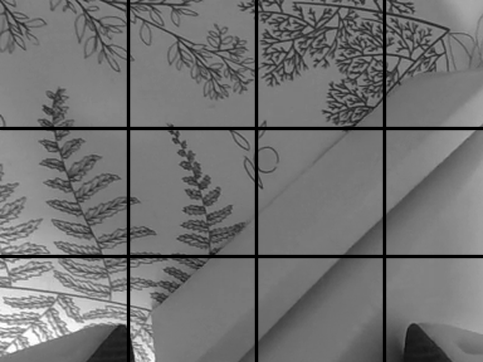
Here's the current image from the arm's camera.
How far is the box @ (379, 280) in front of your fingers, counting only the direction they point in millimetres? 9 millimeters.
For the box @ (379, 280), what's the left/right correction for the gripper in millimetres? 23 millimeters to the right.
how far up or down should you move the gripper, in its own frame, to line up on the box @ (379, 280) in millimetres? 9 millimeters up.
